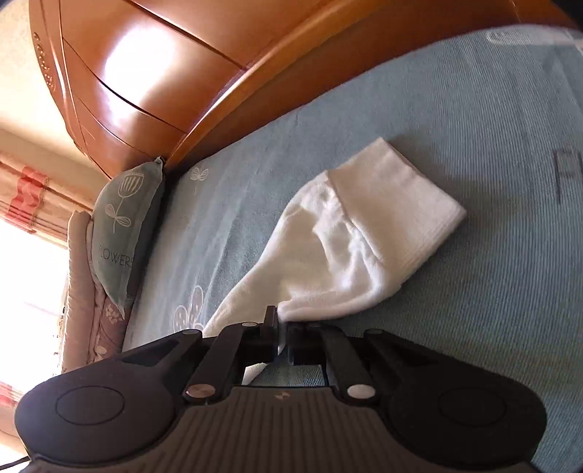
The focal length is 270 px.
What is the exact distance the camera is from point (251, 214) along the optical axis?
0.823 feet

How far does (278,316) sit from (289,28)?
8.73 inches

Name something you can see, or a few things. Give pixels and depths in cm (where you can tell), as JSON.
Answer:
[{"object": "grey-green cushion", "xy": [124, 226], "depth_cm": 64.1}, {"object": "wooden headboard", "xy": [153, 66]}]

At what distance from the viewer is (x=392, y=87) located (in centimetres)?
15.1

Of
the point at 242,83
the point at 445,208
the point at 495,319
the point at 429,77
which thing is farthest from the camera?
the point at 242,83

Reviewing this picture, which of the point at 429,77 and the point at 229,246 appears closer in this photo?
the point at 429,77

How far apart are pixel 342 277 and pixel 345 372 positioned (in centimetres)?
5.3

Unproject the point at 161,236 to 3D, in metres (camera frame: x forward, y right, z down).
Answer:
(0.603, -0.287, -0.033)

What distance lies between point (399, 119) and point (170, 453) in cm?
18.0

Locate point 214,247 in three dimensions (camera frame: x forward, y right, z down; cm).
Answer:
(29.9, -7.5, -0.3)

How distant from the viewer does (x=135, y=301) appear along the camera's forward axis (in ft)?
2.137

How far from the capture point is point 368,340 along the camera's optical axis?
84 mm

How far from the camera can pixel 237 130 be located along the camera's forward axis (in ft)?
1.131

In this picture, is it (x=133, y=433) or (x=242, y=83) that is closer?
(x=133, y=433)

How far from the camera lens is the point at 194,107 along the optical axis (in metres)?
0.351

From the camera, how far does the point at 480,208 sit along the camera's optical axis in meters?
0.089

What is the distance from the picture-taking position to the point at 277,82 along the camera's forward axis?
0.739 feet

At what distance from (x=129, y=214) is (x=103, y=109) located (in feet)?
0.953
